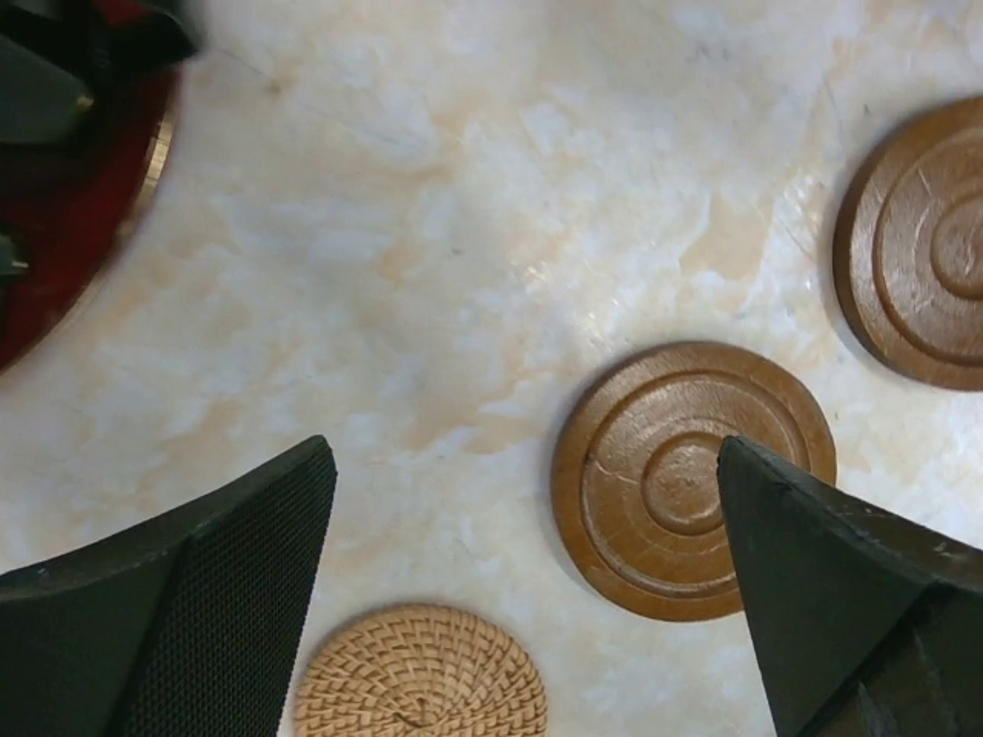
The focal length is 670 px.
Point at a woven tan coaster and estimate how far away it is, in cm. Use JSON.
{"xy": [420, 673], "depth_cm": 25.8}
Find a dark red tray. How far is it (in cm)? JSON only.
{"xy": [94, 185], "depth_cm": 21.1}
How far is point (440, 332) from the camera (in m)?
0.24
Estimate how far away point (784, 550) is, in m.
0.11
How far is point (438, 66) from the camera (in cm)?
22.9
